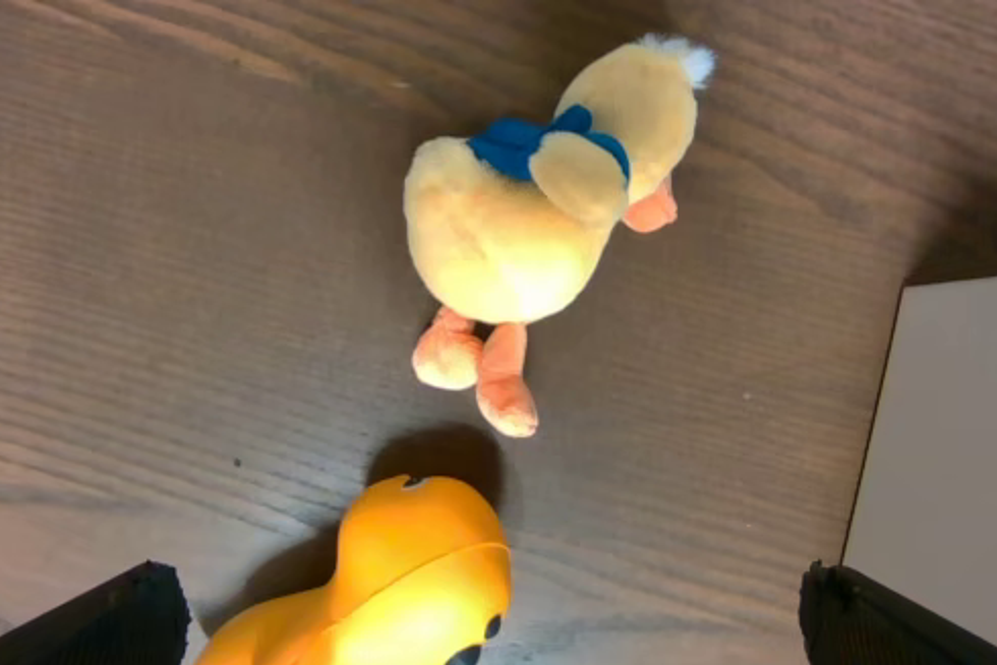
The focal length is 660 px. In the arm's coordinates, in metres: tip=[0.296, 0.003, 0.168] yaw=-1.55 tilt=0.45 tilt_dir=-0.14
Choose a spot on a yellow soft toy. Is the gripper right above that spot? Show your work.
Yellow soft toy: pixel (519, 192)
Where the gripper would land: (451, 443)
Offset right in the picture ≈ 0.019 m
Offset up in the picture ≈ 0.088 m
Picture right, in the arm's axes = (cos(yaw), sin(yaw)) = (cos(-1.55), sin(-1.55)) = (0.021, -1.000)
Picture up, in the arm's axes = (-sin(yaw), cos(yaw)) = (1.000, 0.021)
Move = offset right × picture right + offset up × picture up = 0.019 × (0.021, -1.000) + 0.088 × (1.000, 0.021) = (0.088, -0.017) m
New position = tip + move = (0.296, 0.003) + (0.088, -0.017) = (0.384, -0.014) m
Length of the move = √(0.088² + (-0.017)²) = 0.090 m
Lined up (within 0.02 m)? 0.090 ≥ 0.02, so no
